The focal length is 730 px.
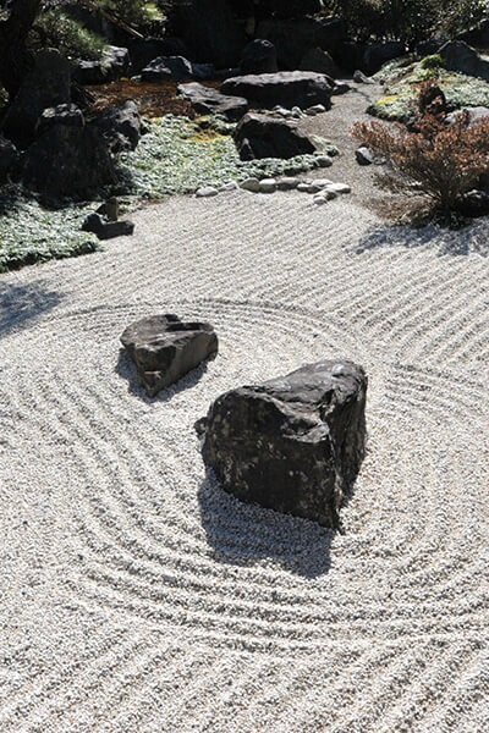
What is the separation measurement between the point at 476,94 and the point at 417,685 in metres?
14.2

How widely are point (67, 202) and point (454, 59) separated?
11.1 metres

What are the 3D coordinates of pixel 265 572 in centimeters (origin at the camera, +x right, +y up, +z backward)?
(13, -124, -439)

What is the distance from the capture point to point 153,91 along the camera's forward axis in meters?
17.0

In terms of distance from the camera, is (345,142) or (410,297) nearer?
(410,297)

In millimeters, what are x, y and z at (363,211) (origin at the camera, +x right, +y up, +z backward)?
(1762, 2287, -10750)

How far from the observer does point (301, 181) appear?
11938 mm

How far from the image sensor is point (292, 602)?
418 centimetres

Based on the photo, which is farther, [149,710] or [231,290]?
[231,290]

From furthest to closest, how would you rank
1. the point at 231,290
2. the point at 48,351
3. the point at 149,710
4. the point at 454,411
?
the point at 231,290 > the point at 48,351 > the point at 454,411 > the point at 149,710

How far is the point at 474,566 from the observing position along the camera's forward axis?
440 centimetres

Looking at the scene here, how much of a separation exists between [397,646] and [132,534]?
179 centimetres

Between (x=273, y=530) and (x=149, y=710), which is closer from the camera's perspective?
(x=149, y=710)

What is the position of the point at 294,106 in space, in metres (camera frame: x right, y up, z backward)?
(1.10, 5.77, -16.16)

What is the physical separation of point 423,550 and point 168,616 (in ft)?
5.32

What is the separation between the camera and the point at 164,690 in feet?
12.1

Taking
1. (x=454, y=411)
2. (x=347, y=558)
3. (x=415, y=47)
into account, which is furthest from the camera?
(x=415, y=47)

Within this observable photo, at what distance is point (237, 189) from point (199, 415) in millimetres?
6678

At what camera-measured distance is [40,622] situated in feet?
13.4

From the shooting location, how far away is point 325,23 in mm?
20453

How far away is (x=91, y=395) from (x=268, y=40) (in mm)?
16359

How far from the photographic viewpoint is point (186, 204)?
445 inches

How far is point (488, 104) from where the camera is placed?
47.8 feet
